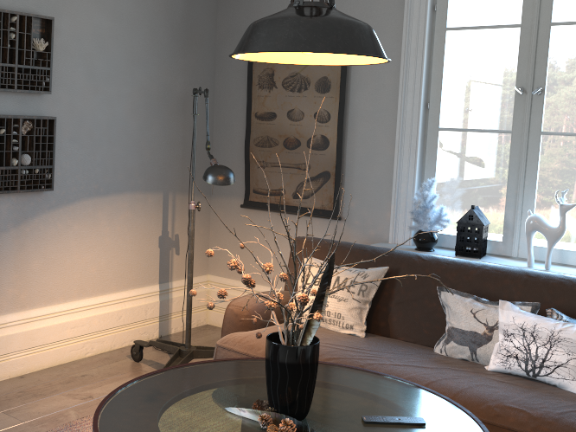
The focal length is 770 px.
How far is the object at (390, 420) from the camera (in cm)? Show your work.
Opposite edges: (362, 418), (425, 422)
Physical size ≈ 21.2 cm
Size in pixels = √((425 − 362)² + (422 − 418)²) = 63 px
Depth = focal length × physical size / size in pixels = 770 × 21.2 / 63 = 259.1 cm
